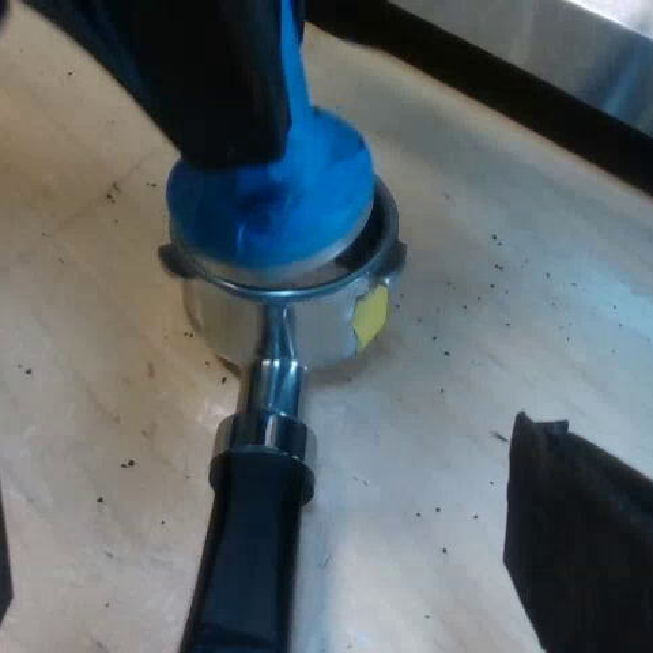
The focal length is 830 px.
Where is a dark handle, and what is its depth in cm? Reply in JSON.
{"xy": [244, 595], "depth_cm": 17.6}
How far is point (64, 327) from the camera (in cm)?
24.5
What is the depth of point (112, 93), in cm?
30.6
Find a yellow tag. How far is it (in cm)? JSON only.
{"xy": [370, 312], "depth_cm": 21.3}
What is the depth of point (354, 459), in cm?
22.1
